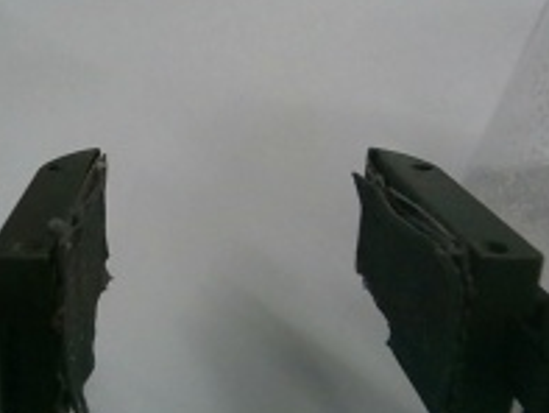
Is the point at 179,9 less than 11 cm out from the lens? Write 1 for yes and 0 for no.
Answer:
0
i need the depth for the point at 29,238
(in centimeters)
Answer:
About 7 cm
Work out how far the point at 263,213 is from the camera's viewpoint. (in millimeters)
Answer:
About 156 mm
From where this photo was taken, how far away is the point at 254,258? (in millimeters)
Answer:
About 148 mm
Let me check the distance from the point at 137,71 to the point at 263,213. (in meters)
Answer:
About 0.07 m
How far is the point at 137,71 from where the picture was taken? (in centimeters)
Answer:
About 18 cm
